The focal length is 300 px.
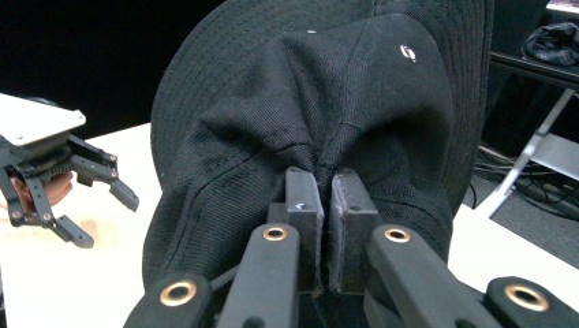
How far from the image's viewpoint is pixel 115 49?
108.1cm

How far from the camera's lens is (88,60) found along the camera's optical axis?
3.421ft

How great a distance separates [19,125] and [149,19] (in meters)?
1.024

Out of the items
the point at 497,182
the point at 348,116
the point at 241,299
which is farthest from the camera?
the point at 497,182

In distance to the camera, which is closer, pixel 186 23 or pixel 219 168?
pixel 219 168

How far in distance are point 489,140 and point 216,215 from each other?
235.1cm

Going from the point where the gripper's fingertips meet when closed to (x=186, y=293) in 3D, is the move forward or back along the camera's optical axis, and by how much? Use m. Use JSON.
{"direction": "back", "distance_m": 0.052}

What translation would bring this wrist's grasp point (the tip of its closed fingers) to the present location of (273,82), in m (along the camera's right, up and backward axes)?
(-0.015, 0.039, 0.000)

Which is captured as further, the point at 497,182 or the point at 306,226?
the point at 497,182

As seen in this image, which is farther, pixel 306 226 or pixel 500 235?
pixel 500 235

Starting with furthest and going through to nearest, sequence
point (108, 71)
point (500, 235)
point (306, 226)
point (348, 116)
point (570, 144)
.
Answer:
point (570, 144), point (108, 71), point (500, 235), point (348, 116), point (306, 226)

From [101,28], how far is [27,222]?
996 mm

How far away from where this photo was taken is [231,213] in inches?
3.82

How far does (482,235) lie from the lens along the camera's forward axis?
1.449 feet

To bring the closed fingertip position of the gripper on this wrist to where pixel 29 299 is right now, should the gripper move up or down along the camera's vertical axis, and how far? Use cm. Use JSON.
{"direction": "down", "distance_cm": 14.7}

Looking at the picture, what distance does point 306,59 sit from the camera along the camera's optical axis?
11.8 cm

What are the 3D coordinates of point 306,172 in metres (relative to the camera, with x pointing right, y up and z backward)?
(0.006, -0.003, -0.101)

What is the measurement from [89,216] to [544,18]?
1434 millimetres

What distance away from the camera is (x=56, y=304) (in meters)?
0.338

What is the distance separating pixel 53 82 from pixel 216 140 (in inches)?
47.66

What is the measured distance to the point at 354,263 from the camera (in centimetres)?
8.1

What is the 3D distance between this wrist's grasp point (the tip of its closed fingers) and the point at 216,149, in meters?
0.039

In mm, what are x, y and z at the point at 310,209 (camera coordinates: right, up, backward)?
(6, -12, -80)

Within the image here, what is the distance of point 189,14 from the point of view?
1.195 meters

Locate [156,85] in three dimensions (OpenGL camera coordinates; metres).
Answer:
(-0.556, 0.335, -1.245)

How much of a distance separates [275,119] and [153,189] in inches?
17.81

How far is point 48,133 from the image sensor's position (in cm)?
27.6
